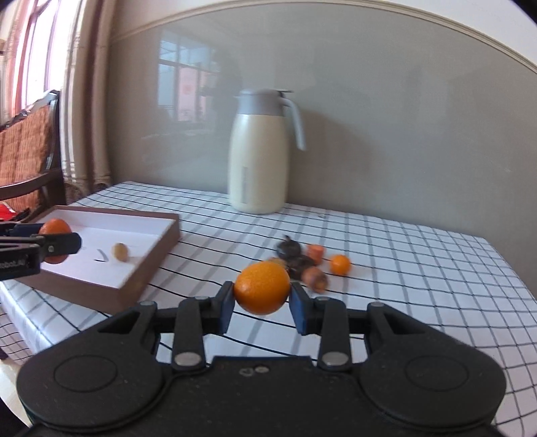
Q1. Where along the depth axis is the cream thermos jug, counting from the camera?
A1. roughly 52.2 cm

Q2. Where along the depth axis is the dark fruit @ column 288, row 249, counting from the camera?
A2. roughly 38.9 cm

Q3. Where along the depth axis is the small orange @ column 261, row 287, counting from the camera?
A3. roughly 13.0 cm

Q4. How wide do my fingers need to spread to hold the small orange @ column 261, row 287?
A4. roughly 2.9 cm

